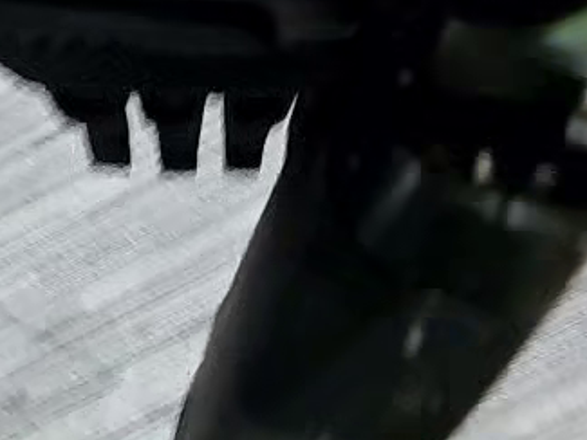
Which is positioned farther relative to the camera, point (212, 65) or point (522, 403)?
point (522, 403)

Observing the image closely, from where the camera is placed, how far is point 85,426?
55.2 centimetres

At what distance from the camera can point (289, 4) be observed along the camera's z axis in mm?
53

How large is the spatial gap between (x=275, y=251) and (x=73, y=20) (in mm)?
34

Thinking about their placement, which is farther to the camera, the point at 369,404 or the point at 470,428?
the point at 470,428

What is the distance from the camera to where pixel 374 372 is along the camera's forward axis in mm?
62

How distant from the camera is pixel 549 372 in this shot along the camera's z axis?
60.0 centimetres

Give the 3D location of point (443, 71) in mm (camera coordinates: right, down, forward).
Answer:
(14, -14, 55)

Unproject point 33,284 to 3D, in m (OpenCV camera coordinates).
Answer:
(-0.293, 0.072, 0.582)

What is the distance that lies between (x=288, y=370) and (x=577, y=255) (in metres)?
0.033

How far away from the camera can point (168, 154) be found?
141 mm

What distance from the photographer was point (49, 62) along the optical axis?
0.064 metres

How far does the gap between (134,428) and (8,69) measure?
1.845ft

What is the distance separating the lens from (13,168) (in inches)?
23.99

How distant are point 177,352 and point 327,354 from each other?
0.544 metres

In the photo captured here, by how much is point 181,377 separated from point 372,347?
548mm

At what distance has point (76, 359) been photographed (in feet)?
1.859

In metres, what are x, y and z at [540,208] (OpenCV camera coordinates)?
(0.021, -0.001, 0.052)

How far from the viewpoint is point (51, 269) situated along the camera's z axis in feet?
1.924

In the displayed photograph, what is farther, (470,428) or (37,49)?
(470,428)
